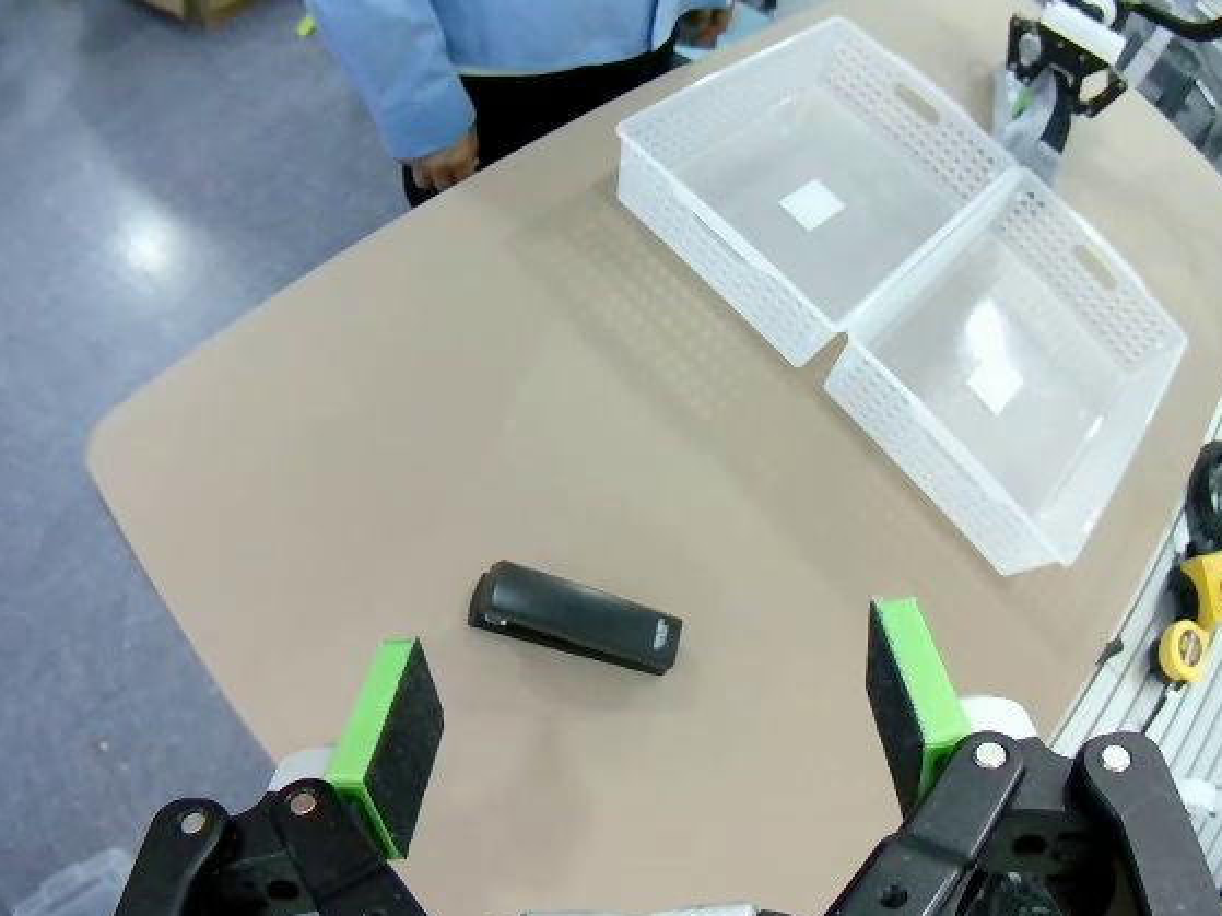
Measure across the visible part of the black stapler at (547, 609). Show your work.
Real size ≈ 11.6 cm
Edge pixels: (475, 590), (677, 645)
Apparent size = √((677 − 475)² + (645 − 590)²) = 209 px
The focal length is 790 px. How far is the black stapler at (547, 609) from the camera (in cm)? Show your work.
Distance = focal length × real size ÷ apparent size = 790 × 11.6 ÷ 209 = 43.8 cm
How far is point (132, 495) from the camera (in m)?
0.451
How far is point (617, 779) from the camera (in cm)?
42.4
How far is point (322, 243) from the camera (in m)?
1.624
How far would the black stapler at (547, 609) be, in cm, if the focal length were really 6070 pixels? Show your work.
Distance = focal length × real size ÷ apparent size = 6070 × 11.6 ÷ 209 = 336.9 cm
